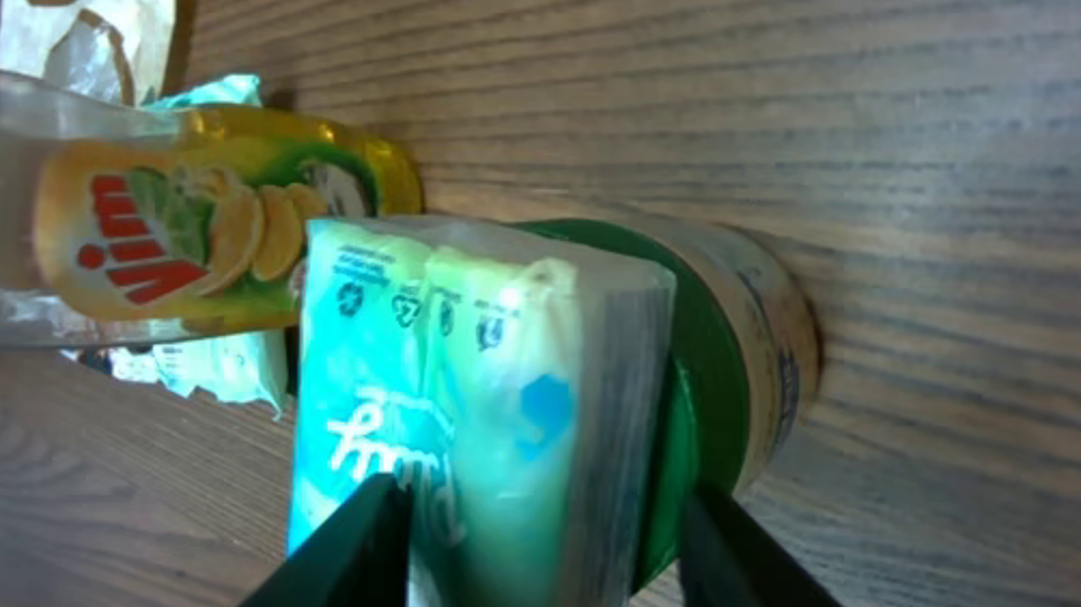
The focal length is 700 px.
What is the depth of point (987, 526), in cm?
15.2
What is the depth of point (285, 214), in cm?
18.8
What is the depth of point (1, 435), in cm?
41.8
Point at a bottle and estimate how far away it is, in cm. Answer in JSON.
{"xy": [91, 222], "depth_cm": 14.7}
